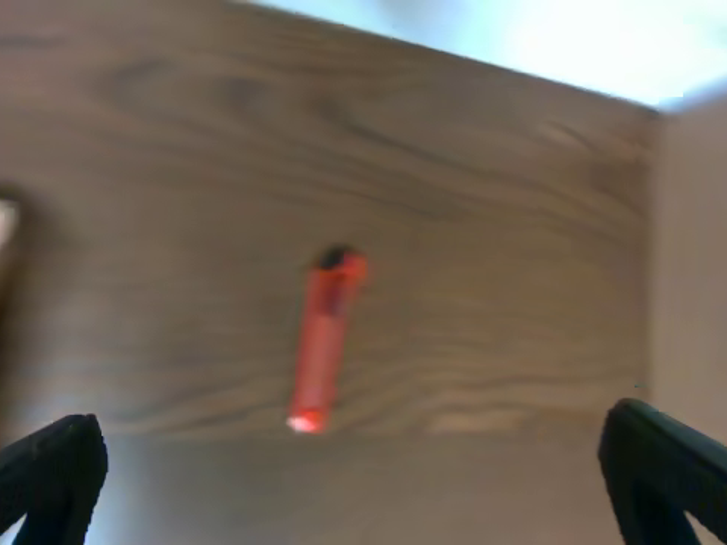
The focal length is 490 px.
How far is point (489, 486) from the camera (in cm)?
45.3
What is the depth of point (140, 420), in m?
0.359
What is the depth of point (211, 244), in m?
0.384
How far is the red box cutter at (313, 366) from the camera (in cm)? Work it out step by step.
Physical size ≈ 15.5 cm
Endpoints: (296, 431), (344, 248)
Size in pixels = √((344 - 296)² + (431 - 248)²) = 189 px
Depth = focal length × physical size / size in pixels = 490 × 15.5 / 189 = 40.2 cm
